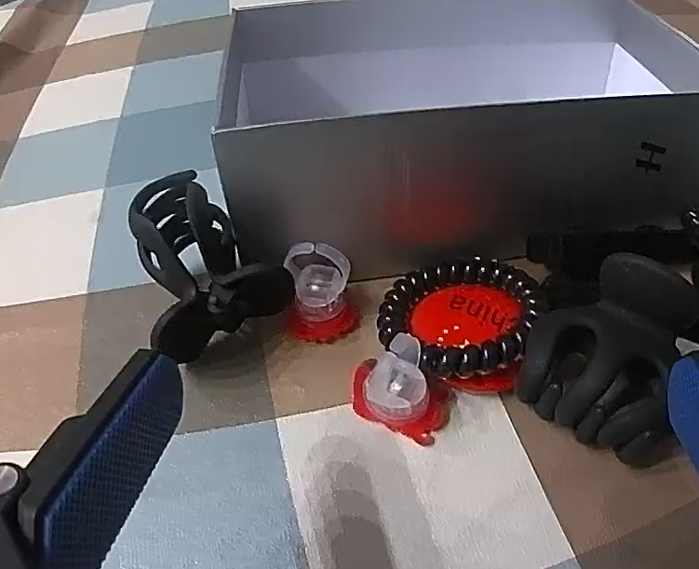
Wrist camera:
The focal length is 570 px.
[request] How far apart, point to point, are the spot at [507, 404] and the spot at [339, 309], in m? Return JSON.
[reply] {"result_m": 0.059}
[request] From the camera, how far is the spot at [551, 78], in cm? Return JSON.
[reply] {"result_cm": 23.7}
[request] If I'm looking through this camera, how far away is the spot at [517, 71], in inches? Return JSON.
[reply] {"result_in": 9.1}
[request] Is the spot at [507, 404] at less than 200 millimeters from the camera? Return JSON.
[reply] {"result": true}
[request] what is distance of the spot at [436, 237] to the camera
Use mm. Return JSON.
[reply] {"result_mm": 184}
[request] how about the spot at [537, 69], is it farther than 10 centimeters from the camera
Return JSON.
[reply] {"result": true}
